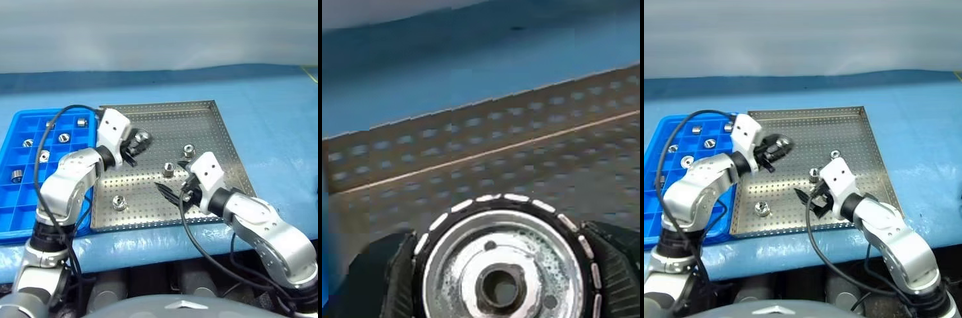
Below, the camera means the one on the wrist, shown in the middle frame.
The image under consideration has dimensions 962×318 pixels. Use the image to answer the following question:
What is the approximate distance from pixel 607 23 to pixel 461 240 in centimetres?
47.8

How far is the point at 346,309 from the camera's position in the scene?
73 mm

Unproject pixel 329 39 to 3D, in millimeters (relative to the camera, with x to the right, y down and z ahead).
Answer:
(-166, -131, 554)

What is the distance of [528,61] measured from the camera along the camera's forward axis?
0.474 meters

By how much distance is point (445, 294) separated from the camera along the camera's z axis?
98mm

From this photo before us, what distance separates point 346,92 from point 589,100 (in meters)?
0.212

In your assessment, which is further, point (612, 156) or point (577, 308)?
point (612, 156)

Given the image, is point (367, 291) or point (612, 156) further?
point (612, 156)

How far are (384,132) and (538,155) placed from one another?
10.9 centimetres

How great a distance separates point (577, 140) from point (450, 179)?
0.324 ft

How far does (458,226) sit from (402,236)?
0.44 inches

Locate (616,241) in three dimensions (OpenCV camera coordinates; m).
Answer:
(0.024, 0.015, 0.093)

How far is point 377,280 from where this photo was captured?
3.18 inches

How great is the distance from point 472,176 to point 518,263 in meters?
0.253

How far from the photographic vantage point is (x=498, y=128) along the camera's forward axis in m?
0.371

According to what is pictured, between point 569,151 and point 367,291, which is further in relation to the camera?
point 569,151

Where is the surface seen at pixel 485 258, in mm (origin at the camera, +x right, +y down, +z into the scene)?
(1, 20, 100)

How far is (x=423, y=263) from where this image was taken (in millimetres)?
98

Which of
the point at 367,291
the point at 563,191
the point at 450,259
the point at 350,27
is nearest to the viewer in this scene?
the point at 367,291

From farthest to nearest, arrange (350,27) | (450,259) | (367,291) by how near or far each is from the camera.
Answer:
1. (350,27)
2. (450,259)
3. (367,291)

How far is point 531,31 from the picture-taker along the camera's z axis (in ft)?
1.734

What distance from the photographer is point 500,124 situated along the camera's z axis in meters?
0.370

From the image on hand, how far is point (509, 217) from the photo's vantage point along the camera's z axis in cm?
10.1
